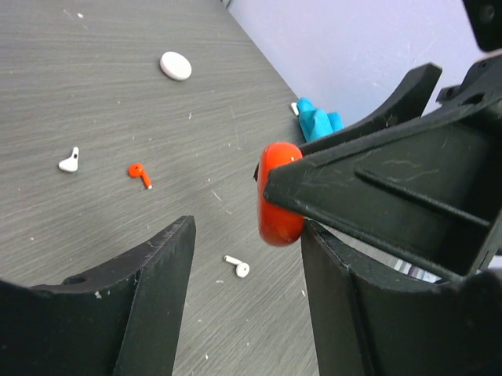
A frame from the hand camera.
Prompt: Robot, how far are your fingertips from the white earbud at <241, 266>? Report lengths in cm. Number only.
Response: 21.9

